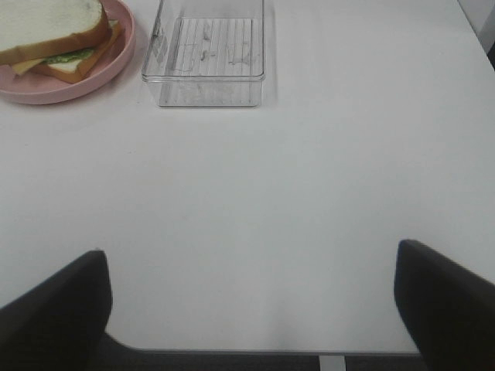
You point straight at the sandwich at pixel column 55, row 35 after moving 8.3 inches to the left and 2.3 inches up.
Counting only the direction the gripper points, the sandwich at pixel column 55, row 35 is ahead of the jaw tips by 14.7 inches.
